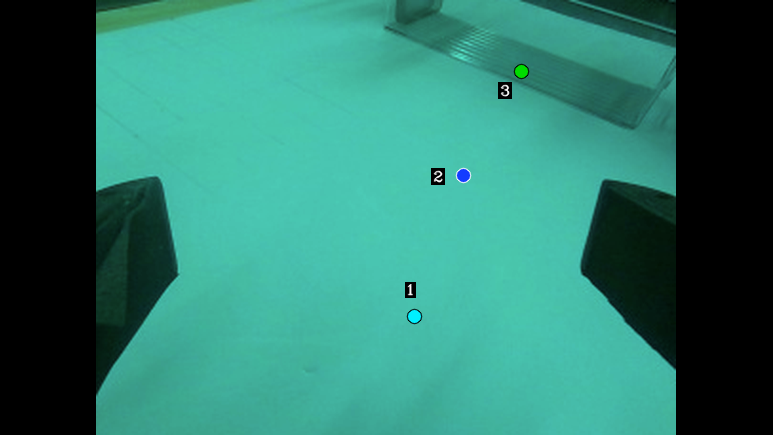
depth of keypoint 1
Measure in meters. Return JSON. {"result_m": 0.182}
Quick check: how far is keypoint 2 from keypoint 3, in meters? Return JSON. {"result_m": 0.189}
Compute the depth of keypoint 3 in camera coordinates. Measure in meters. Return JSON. {"result_m": 0.394}
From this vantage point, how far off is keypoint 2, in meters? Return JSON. {"result_m": 0.263}
